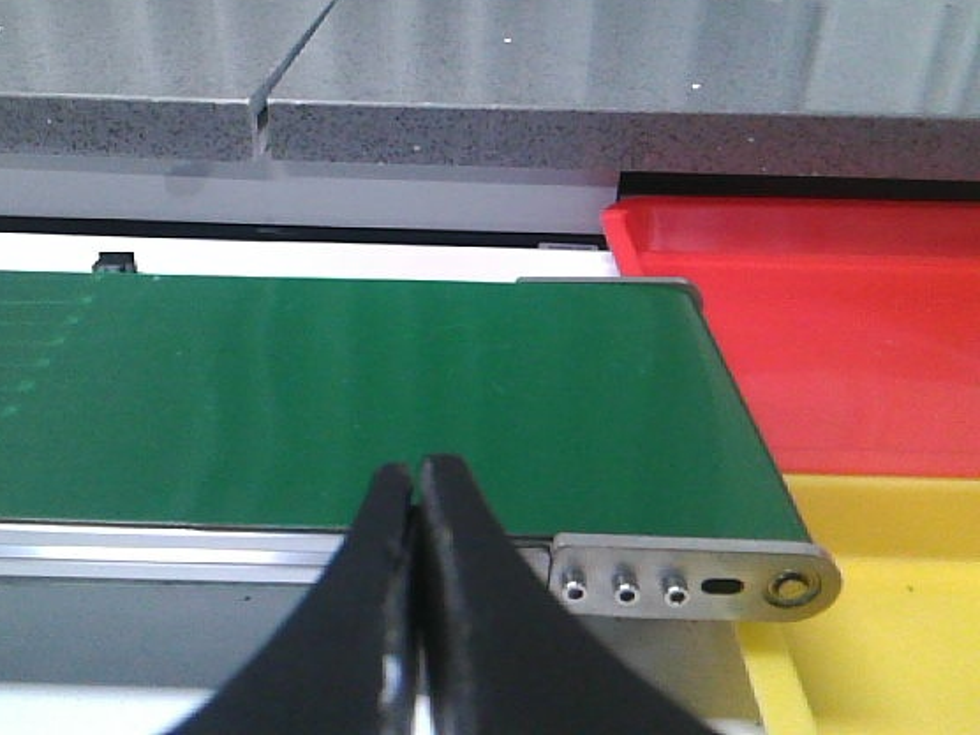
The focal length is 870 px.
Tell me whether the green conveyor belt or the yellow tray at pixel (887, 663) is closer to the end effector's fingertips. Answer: The green conveyor belt
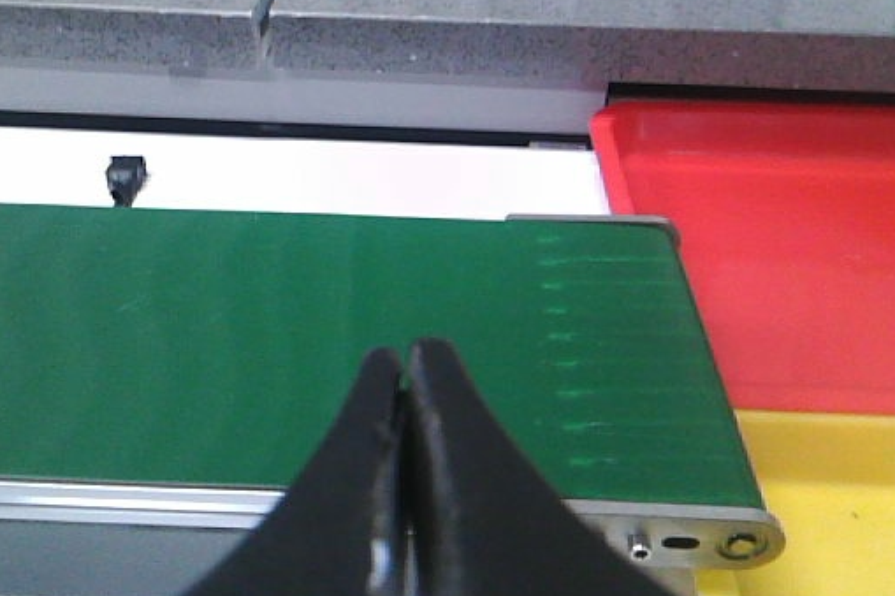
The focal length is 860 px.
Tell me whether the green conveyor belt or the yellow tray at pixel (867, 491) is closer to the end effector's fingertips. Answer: The green conveyor belt
